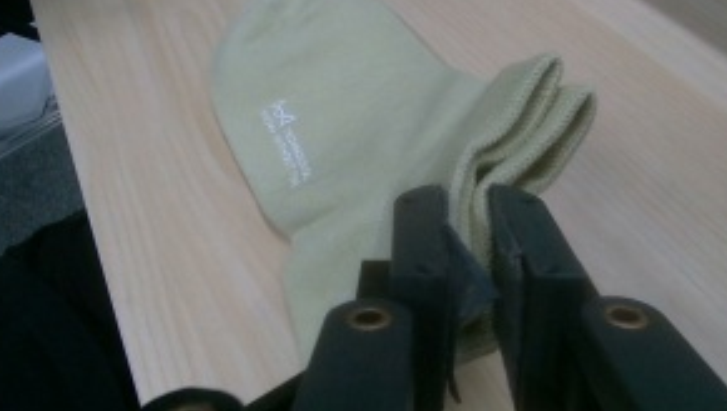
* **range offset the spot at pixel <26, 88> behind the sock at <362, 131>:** 118.1 centimeters
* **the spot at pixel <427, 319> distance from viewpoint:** 7.1 centimeters
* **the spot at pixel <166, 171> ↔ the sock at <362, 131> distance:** 7.5 centimeters
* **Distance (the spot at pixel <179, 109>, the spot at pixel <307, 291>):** 10.5 centimeters
